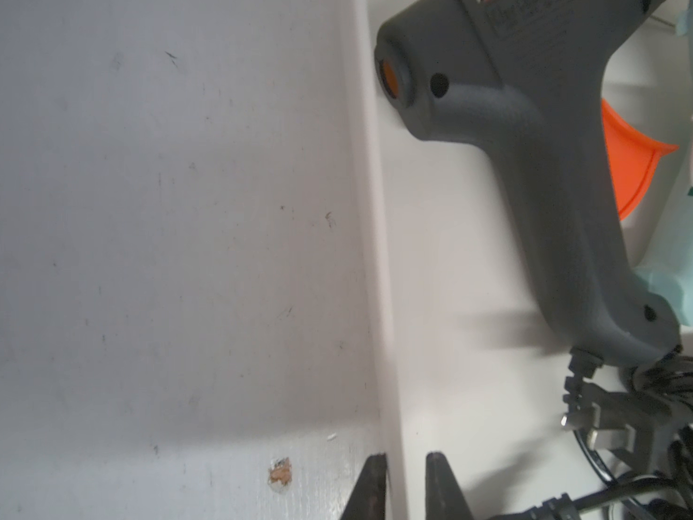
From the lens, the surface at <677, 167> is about 13.2cm away.
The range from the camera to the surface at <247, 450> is 12.1cm.
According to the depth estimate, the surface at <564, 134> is 10.2cm from the camera.
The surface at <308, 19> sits 12.9cm from the camera.
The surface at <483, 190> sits 12.6cm from the camera.
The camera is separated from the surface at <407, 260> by 12.5cm.
